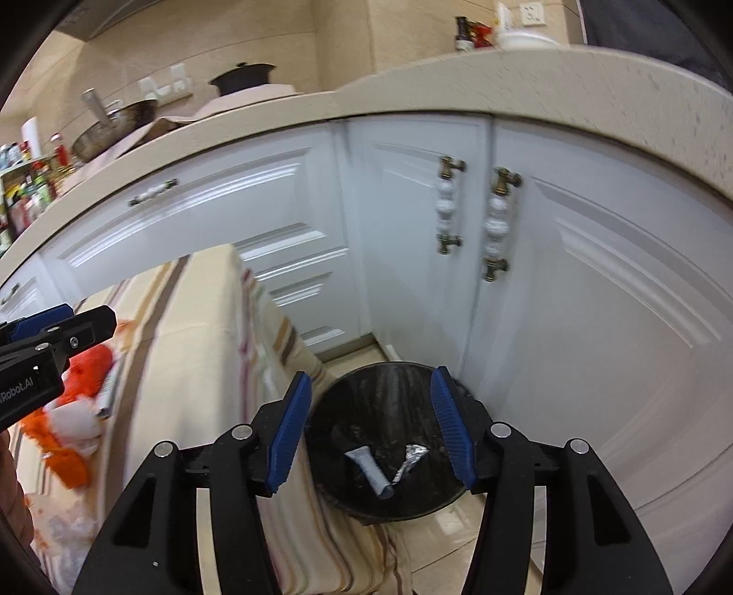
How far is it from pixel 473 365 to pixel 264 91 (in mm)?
762

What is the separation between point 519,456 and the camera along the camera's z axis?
0.203ft

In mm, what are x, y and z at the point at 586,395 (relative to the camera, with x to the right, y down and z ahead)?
(210, 85, 203)

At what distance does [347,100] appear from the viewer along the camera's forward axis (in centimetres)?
41.0

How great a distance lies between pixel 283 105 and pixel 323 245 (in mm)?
345

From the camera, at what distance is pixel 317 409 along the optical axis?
43.6 cm

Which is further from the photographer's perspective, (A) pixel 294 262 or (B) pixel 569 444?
(A) pixel 294 262

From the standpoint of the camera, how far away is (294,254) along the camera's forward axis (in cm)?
64.1

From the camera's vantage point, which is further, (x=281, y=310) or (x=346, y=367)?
(x=346, y=367)

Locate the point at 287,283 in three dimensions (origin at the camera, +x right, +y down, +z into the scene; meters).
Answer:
(-0.207, -0.060, 0.678)

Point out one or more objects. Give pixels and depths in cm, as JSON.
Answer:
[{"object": "grey tube", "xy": [370, 466], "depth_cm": 40.8}, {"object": "crumpled foil wrapper", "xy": [411, 461], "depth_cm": 40.7}]

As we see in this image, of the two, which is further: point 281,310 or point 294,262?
point 294,262

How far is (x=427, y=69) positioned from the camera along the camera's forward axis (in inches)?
8.19

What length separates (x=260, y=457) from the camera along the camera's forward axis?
67 millimetres

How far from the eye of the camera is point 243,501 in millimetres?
49

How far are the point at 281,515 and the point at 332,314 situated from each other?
0.630 meters

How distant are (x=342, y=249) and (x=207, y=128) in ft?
1.424

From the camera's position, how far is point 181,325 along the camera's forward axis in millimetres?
248
